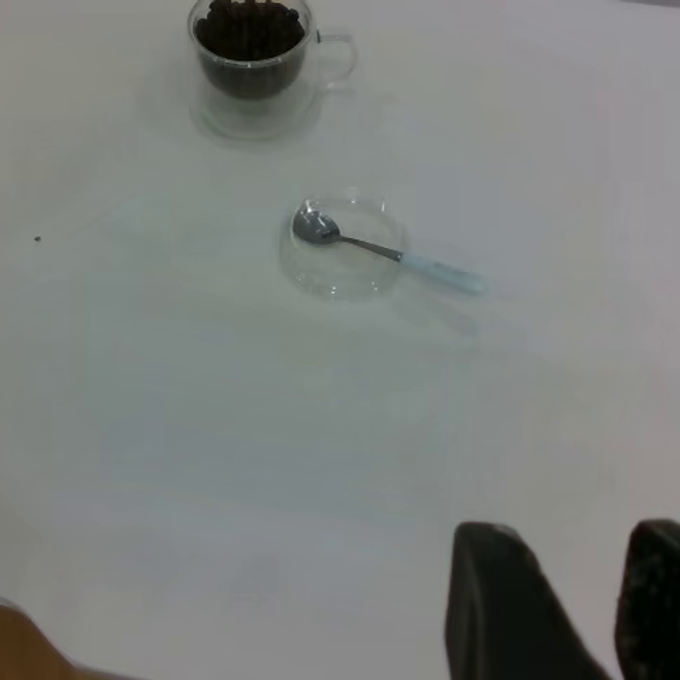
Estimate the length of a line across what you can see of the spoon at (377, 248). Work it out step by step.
Actual size: about 13.3 cm
Edge pixels: (294, 221), (485, 284)
Apparent size = sqrt((485 - 294)^2 + (284 - 221)^2) = 201 px
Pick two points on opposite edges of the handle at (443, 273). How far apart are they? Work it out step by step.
Actual size: about 5.6 cm
Edge pixels: (401, 259), (484, 287)
Apparent size = sqrt((484 - 401)^2 + (287 - 259)^2) = 88 px
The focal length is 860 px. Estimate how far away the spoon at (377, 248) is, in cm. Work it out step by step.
Depth = focal length * actual size / apparent size = 860 * 13.3 / 201 = 56.9 cm
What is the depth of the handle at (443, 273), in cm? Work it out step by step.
Depth = focal length * actual size / apparent size = 860 * 5.6 / 88 = 54.7 cm
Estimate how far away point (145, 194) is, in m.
0.611
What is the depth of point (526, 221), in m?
0.586
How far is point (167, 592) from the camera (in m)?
0.468
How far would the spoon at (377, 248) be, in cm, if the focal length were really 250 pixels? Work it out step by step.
Depth = focal length * actual size / apparent size = 250 * 13.3 / 201 = 16.5 cm
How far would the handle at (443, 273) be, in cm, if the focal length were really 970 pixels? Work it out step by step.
Depth = focal length * actual size / apparent size = 970 * 5.6 / 88 = 61.7 cm
